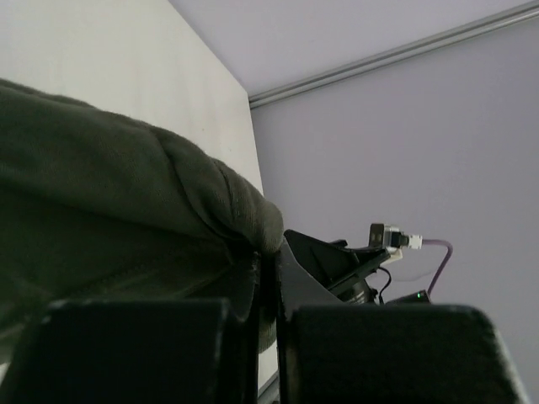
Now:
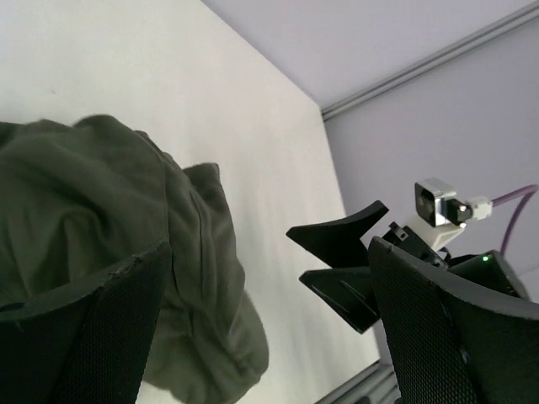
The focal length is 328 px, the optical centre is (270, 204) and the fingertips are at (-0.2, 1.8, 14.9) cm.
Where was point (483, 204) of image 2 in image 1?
[416, 236]
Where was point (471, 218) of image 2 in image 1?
[407, 245]
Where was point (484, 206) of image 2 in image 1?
[417, 238]
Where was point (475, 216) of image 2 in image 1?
[410, 244]
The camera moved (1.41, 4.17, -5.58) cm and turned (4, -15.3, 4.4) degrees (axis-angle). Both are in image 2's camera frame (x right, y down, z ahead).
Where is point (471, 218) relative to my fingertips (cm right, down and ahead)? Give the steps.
Same point in image 1: (407, 245)
Lens distortion: small
With the camera's turn undone = (407, 245) rotated by (-4, 15.3, -4.4) degrees = (533, 261)
Disparity in x = 533 − 471 = 62 px
Pixels from centre = 533 − 270 = 263 px
Depth = (focal length × move right − pixels from centre × move ahead) ÷ disparity = (328 × 1.41 − 263 × (-5.58)) ÷ 62 = (462.48 − (-1467.54)) ÷ 62 = 1930.02 ÷ 62 = 31.1 cm
Right of the camera ≈ 19.4 cm
Down from the camera ≈ 1.3 cm
From the fingertips = (right, down, depth) − fingertips = (19.4, 1.3, 31.1) − (-0.2, 1.8, 14.9) = (19.6, -0.5, 16.2) cm
Would the fingertips close on that exact spot? no
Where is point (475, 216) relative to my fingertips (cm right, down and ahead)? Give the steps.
Same point in image 1: (410, 244)
Lens distortion: small
With the camera's turn undone = (410, 244) rotated by (-4, 15.3, -4.4) degrees = (537, 260)
Disparity in x = 537 − 475 = 62 px
Pixels from centre = 537 − 270 = 267 px
Depth = (focal length × move right − pixels from centre × move ahead) ÷ disparity = (328 × 1.41 − 267 × (-5.58)) ÷ 62 = (462.48 − (-1489.86)) ÷ 62 = 1952.34 ÷ 62 = 31.5 cm
Right of the camera ≈ 20.0 cm
Down from the camera ≈ 1.2 cm
From the fingertips = (right, down, depth) − fingertips = (20.0, 1.2, 31.5) − (-0.2, 1.8, 14.9) = (20.2, -0.6, 16.6) cm
Would the fingertips close on that exact spot? no
